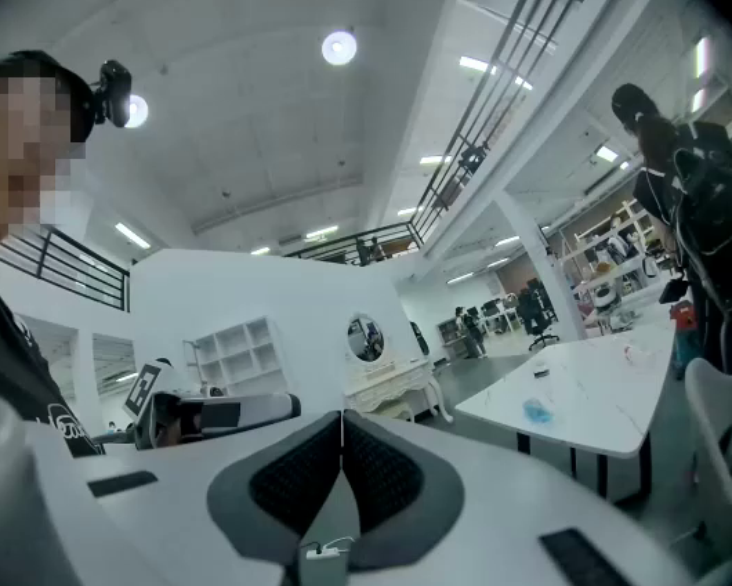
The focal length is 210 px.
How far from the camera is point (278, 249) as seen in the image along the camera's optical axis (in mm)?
6823

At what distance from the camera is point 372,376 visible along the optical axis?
2.32 metres

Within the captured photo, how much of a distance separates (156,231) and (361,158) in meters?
5.49

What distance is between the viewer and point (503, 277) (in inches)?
272.77

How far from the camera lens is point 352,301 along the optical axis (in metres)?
2.69

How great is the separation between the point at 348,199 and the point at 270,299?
531.0cm

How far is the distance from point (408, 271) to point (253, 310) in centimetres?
360.5

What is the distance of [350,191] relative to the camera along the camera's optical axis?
639.9cm

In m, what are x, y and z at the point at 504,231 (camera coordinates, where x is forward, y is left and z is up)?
(5.044, -3.704, 1.667)

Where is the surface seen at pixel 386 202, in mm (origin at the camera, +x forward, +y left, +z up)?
(6017, -620, 2692)

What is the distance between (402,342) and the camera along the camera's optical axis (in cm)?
262.0

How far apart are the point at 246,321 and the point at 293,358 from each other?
71.2 cm

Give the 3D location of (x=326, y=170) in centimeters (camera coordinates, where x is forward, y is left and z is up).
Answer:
(540.5, 104.4, 346.3)

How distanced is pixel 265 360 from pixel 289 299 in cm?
81.1

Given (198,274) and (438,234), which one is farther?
(438,234)

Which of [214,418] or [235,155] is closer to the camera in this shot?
[214,418]

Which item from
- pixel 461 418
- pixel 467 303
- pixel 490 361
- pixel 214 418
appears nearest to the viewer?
pixel 214 418

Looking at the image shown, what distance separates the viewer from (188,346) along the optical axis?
192.4 cm

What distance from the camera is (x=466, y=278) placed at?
6.47m

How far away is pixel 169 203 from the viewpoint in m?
3.73

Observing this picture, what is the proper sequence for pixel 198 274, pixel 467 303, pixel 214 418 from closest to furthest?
pixel 214 418 < pixel 198 274 < pixel 467 303

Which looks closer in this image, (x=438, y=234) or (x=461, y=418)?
(x=461, y=418)

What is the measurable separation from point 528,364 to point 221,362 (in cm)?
268.5
